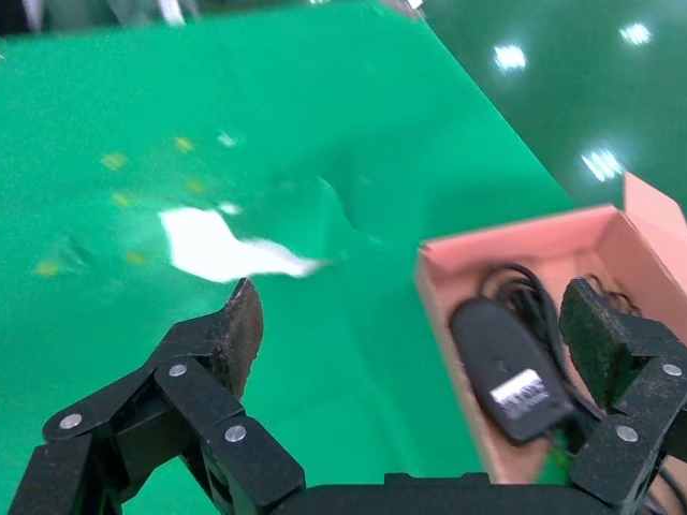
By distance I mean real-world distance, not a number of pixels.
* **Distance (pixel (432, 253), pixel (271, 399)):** 161 mm
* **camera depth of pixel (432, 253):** 358 mm
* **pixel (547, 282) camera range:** 394 mm
